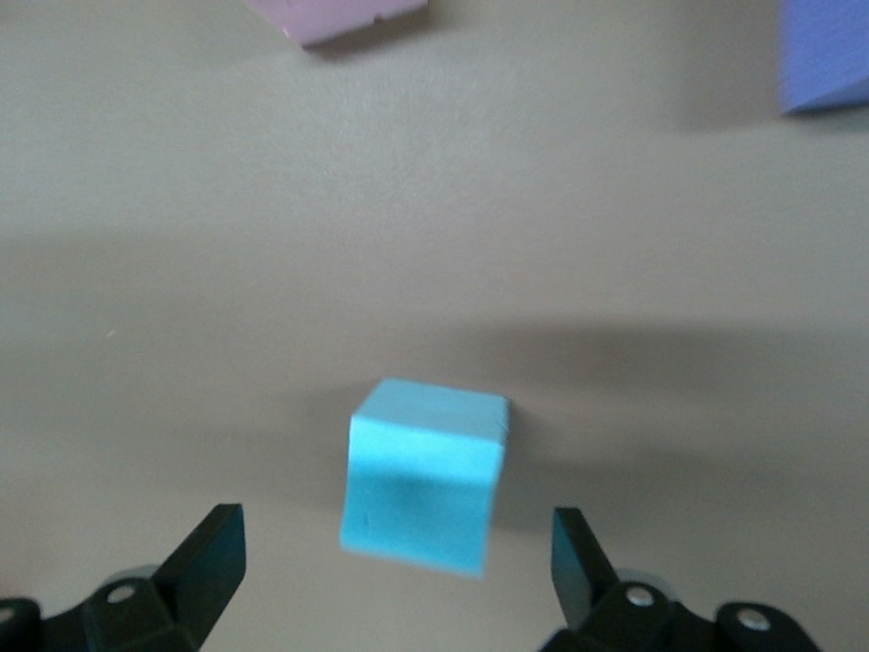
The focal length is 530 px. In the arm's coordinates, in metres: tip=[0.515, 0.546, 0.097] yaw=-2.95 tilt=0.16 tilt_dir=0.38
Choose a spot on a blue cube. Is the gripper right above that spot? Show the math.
Blue cube: pixel (427, 442)
Going straight down, the gripper lands at: (428, 461)
Offset right in the picture ≈ -0.001 m
Offset up in the picture ≈ 0.007 m
Picture right, in the arm's axes = (cos(yaw), sin(yaw)) = (cos(-2.95), sin(-2.95)) = (-0.982, -0.190)
Picture up, in the arm's axes = (-sin(yaw), cos(yaw)) = (0.190, -0.982)
Move = offset right × picture right + offset up × picture up = -0.001 × (-0.982, -0.190) + 0.007 × (0.190, -0.982) = (0.002, -0.007) m
Goal = tip + move = (0.515, 0.546) + (0.002, -0.007) = (0.517, 0.539) m
Length of the move = √(0.002² + (-0.007)²) = 0.007 m
Lined up (within 0.02 m)? 0.007 < 0.02, so yes
